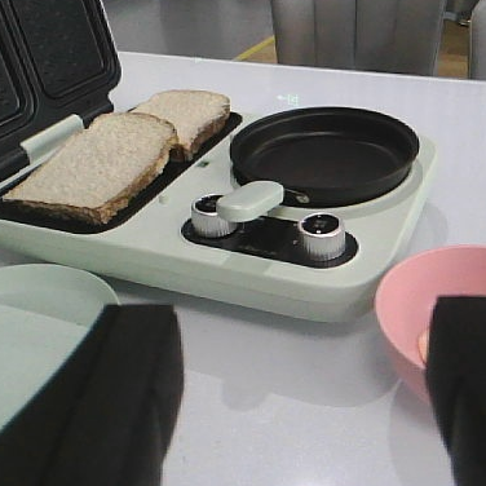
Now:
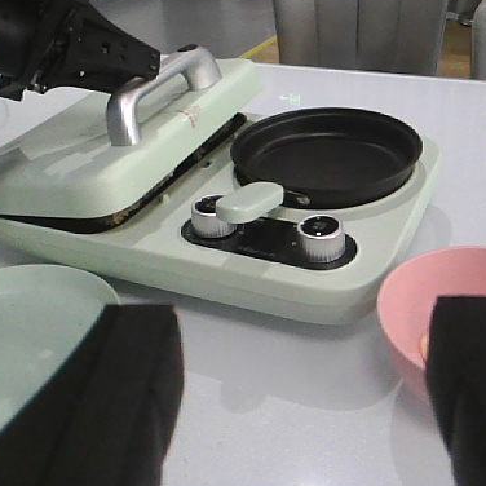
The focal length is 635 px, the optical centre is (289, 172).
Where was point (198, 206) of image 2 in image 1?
[198, 205]
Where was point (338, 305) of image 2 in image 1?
[337, 304]
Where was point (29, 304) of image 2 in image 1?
[27, 303]
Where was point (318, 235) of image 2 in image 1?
[319, 234]
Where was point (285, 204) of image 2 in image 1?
[284, 203]
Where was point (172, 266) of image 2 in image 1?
[171, 266]
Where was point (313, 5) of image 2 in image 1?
[311, 6]
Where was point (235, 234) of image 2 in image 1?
[236, 233]
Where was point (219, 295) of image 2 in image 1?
[218, 294]
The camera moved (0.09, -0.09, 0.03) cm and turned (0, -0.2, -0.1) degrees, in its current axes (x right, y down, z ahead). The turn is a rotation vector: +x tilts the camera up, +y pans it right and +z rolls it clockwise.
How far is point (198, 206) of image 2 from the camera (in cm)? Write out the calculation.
Same point in image 1: (198, 205)
Lens distortion: small
Without the rotation = (198, 205) rotated by (0, 0.2, 0.1) degrees = (200, 205)
Shift in x = 200 - 198 = 2 px, too small to triangulate
Depth by eye ≈ 45.9 cm
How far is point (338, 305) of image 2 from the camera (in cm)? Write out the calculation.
Same point in image 1: (337, 304)
Lens distortion: small
Without the rotation = (337, 304) rotated by (0, 0.2, 0.1) degrees = (339, 304)
Shift in x = 339 - 338 = 1 px, too small to triangulate
Depth by eye ≈ 40.6 cm
